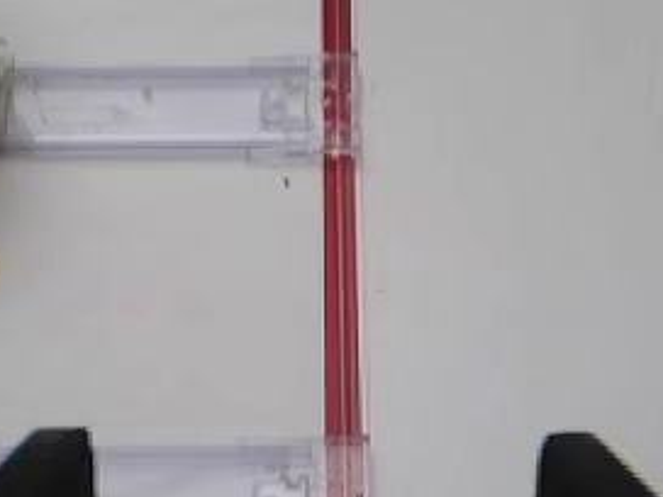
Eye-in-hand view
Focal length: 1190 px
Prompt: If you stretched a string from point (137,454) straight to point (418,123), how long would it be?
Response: 140mm

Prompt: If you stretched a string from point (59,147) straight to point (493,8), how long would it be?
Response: 156mm

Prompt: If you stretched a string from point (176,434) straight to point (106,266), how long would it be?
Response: 59mm

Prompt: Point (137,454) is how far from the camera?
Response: 338mm

